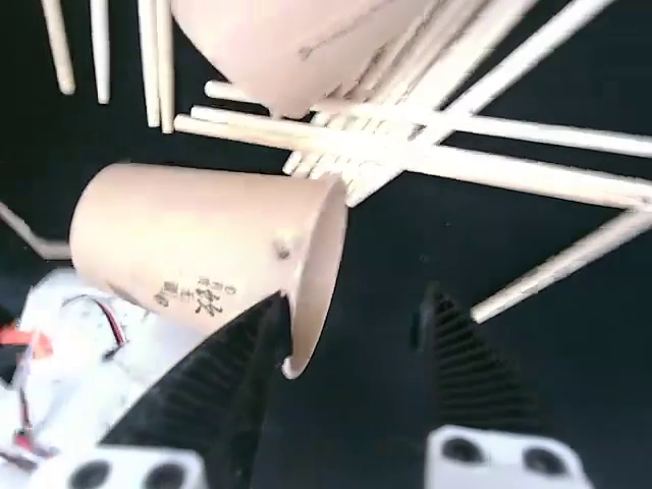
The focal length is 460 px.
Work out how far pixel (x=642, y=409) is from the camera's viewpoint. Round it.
25 centimeters
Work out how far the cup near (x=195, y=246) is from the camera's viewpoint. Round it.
15 centimeters
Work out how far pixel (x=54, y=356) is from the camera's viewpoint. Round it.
25 centimeters
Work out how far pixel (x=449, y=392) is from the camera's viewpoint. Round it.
9 centimeters
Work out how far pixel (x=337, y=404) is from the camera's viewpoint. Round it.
26 centimeters
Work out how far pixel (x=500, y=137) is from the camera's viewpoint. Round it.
19 centimeters
